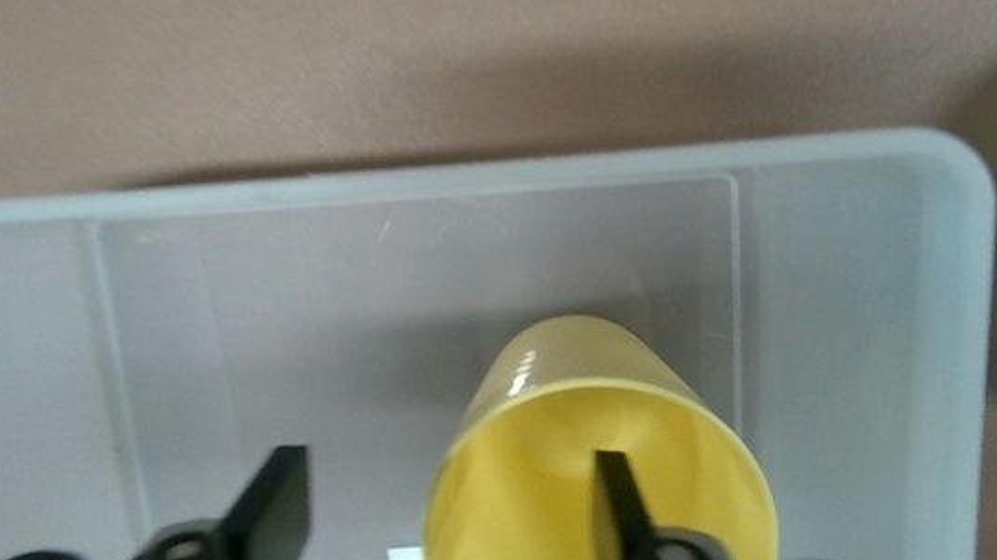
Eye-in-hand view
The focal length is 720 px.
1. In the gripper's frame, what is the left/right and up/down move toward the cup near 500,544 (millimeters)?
right: 11 millimeters, down: 23 millimeters
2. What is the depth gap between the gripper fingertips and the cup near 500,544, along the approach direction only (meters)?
0.026 meters
